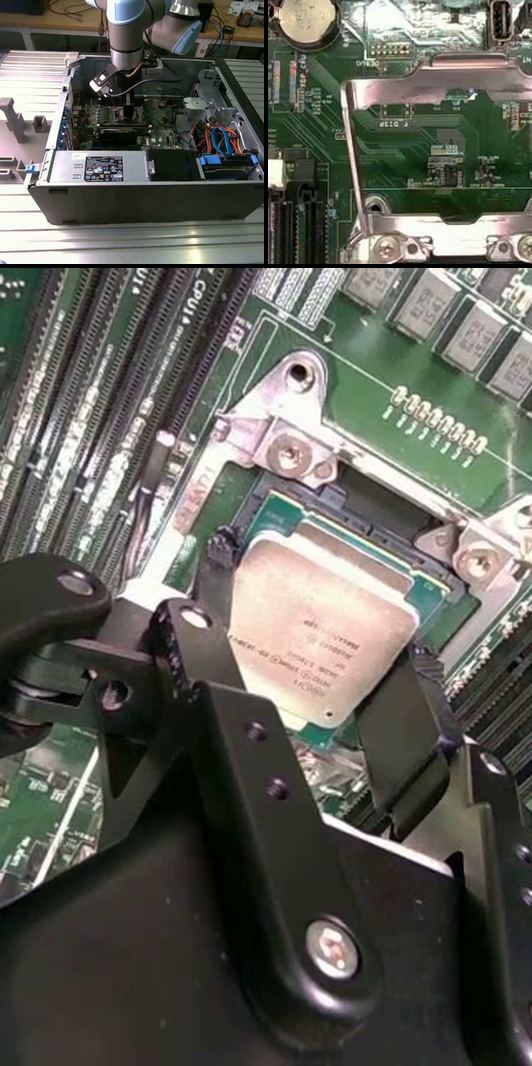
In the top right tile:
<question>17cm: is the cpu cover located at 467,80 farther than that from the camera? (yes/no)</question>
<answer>no</answer>
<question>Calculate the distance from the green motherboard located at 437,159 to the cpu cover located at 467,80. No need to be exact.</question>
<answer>5cm</answer>
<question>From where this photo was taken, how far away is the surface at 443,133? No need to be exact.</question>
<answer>16cm</answer>
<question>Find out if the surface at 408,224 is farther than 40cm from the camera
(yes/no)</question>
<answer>no</answer>
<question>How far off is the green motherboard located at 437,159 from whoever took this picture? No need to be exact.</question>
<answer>16cm</answer>
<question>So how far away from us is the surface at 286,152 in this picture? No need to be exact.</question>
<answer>17cm</answer>
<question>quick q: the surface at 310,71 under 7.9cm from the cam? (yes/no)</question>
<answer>no</answer>
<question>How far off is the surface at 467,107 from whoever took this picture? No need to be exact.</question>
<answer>16cm</answer>
